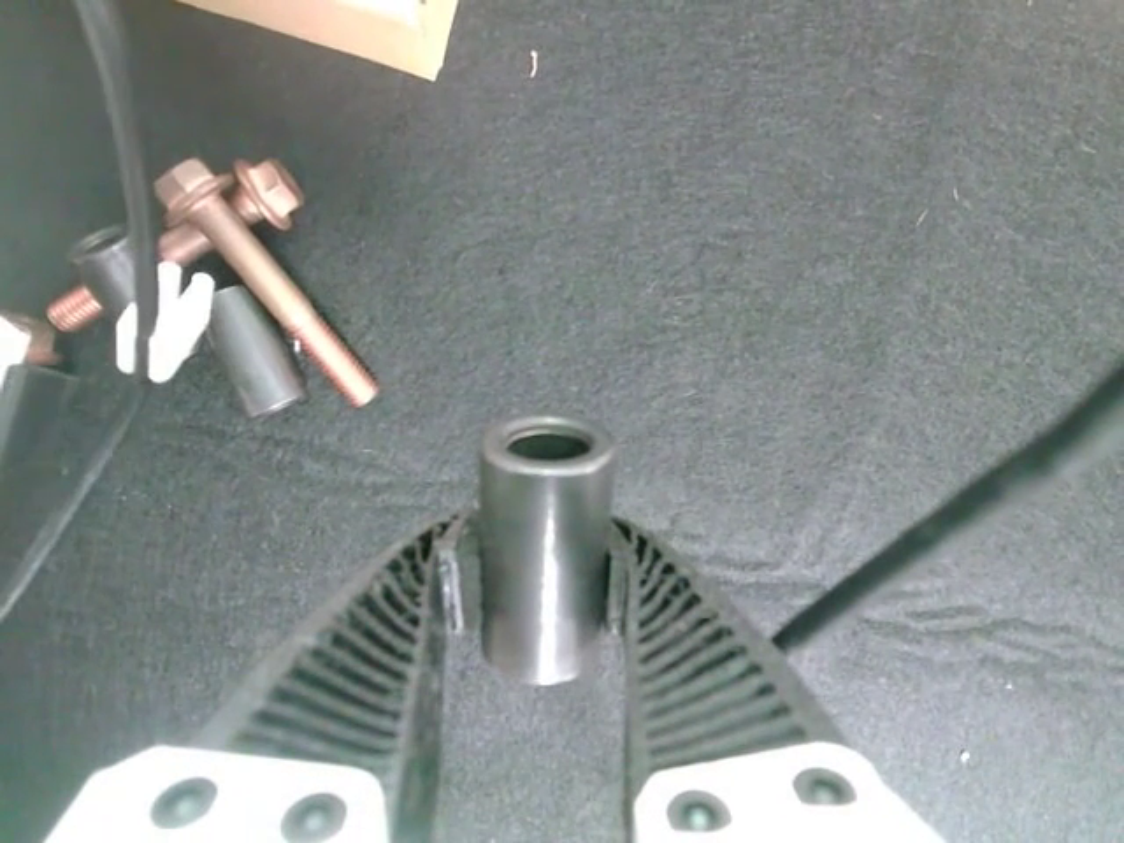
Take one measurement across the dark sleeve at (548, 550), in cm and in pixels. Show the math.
Physical size ≈ 1.8 cm
Edge pixels: (481, 547), (606, 554)
Size in pixels = sqrt((606 - 481)^2 + (554 - 547)^2) = 125 px
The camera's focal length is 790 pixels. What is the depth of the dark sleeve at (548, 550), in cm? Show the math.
Depth = focal length * physical size / size in pixels = 790 * 1.8 / 125 = 11.4 cm
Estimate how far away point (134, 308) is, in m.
0.202
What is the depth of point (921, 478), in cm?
24.1
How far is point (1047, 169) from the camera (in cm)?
23.4
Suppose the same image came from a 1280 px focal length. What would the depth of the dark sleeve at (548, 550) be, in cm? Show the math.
Depth = focal length * physical size / size in pixels = 1280 * 1.8 / 125 = 18.4 cm
